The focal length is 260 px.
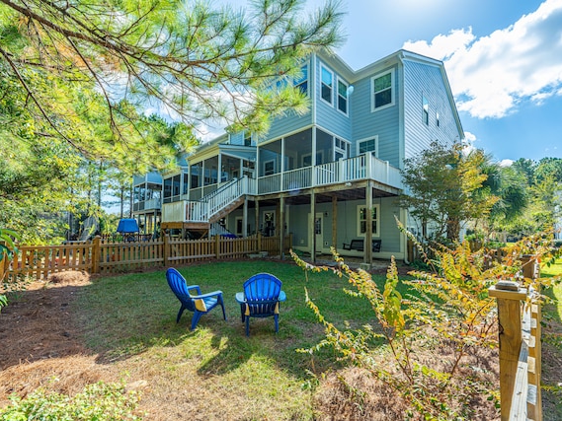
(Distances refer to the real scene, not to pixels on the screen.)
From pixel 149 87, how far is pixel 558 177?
239 ft

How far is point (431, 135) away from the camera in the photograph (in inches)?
553

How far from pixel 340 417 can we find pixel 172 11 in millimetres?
4526

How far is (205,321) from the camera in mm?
4451

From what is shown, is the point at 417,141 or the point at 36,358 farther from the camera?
the point at 417,141

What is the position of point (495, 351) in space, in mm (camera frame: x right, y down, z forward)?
(2791, 1839, 3393)

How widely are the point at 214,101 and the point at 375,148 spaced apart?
10132 millimetres

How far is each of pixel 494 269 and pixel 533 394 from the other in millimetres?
1320

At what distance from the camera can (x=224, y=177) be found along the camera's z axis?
61.1 ft

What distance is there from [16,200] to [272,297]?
17.0 feet

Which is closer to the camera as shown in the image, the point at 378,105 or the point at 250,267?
the point at 250,267

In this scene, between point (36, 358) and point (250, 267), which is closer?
point (36, 358)

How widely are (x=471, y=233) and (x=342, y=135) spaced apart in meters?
12.0

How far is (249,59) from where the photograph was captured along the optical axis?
359 cm

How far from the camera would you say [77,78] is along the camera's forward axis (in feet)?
13.3

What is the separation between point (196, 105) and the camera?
4280 millimetres

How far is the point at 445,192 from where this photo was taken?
969cm

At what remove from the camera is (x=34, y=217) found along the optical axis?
217 inches

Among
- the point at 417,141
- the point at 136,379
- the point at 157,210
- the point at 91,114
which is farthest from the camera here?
the point at 157,210

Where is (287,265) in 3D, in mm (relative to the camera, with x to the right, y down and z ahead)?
(278, 2172, 10218)

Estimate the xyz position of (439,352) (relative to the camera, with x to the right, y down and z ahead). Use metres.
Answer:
(2.00, 1.80, 3.29)

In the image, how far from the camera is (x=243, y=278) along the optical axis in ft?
25.6

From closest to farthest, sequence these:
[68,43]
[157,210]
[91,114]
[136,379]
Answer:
[136,379]
[68,43]
[91,114]
[157,210]
